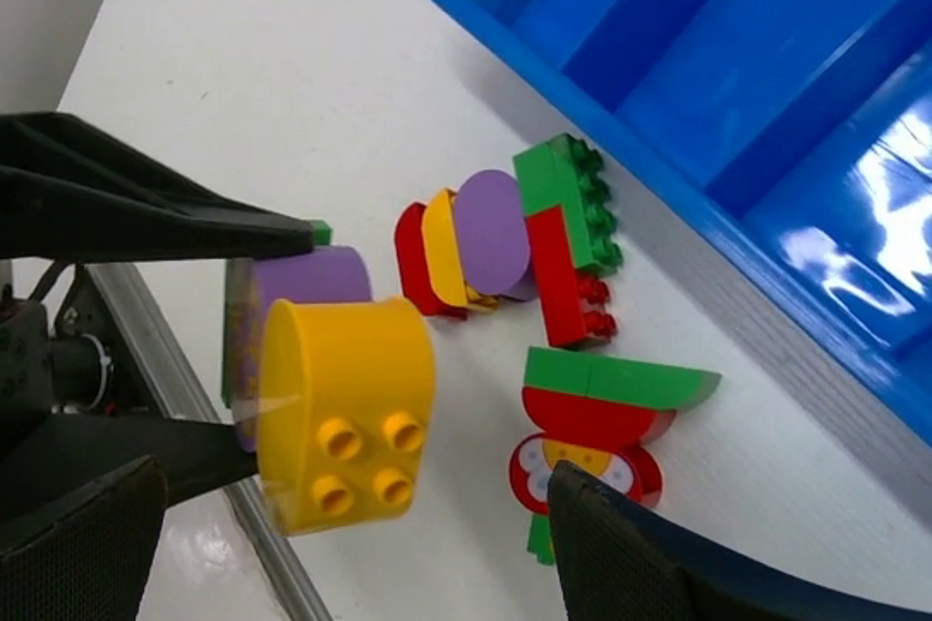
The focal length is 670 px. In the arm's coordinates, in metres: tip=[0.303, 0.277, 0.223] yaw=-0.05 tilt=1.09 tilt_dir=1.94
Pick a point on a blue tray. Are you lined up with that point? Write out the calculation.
Blue tray: at (826, 167)
Where the gripper would land, going straight down: (386, 472)
Gap right in the image: about 0.075 m
Gap up in the image: about 0.117 m
Image right, in the arm's axes = (cos(yaw), sin(yaw)) = (cos(-0.05), sin(-0.05)) = (0.999, -0.050)
Image up, in the arm's axes = (-sin(yaw), cos(yaw)) = (0.050, 0.999)
Move = gap right * image right + gap up * image up = 0.075 * (0.999, -0.050) + 0.117 * (0.050, 0.999) = (0.081, 0.113) m
Target = tip + move = (0.303, 0.277) + (0.081, 0.113) = (0.384, 0.390) m
Distance to move = sqrt(0.081^2 + 0.113^2) = 0.139 m
Lined up (within 0.02 m)? 0.139 >= 0.02, so no
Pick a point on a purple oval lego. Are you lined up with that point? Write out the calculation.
Purple oval lego: at (491, 234)
Where the gripper would land, going straight down: (386, 472)
Gap right in the image: about -0.063 m (measured in the arm's xy plane; from this camera angle, the point appears right of the landing spot)
Gap up in the image: about 0.109 m
Image right, in the arm's axes = (cos(yaw), sin(yaw)) = (cos(-0.05), sin(-0.05)) = (0.999, -0.050)
Image up, in the arm's axes = (-sin(yaw), cos(yaw)) = (0.050, 0.999)
Move = gap right * image right + gap up * image up = -0.063 * (0.999, -0.050) + 0.109 * (0.050, 0.999) = (-0.057, 0.112) m
Target = tip + move = (0.303, 0.277) + (-0.057, 0.112) = (0.246, 0.389) m
Distance to move = sqrt((-0.057)^2 + 0.112^2) = 0.126 m
Lined up (within 0.02 m)? 0.126 >= 0.02, so no
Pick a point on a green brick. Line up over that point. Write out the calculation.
Green brick: at (556, 373)
Where the gripper would land, going straight down: (386, 472)
Gap right in the image: about -0.030 m (measured in the arm's xy plane; from this camera angle, the point appears right of the landing spot)
Gap up in the image: about 0.039 m
Image right, in the arm's axes = (cos(yaw), sin(yaw)) = (cos(-0.05), sin(-0.05)) = (0.999, -0.050)
Image up, in the arm's axes = (-sin(yaw), cos(yaw)) = (0.050, 0.999)
Move = gap right * image right + gap up * image up = -0.030 * (0.999, -0.050) + 0.039 * (0.050, 0.999) = (-0.028, 0.040) m
Target = tip + move = (0.303, 0.277) + (-0.028, 0.040) = (0.275, 0.317) m
Distance to move = sqrt((-0.028)^2 + 0.040^2) = 0.049 m
Lined up before the move (within 0.02 m)? 0.049 >= 0.02, so no
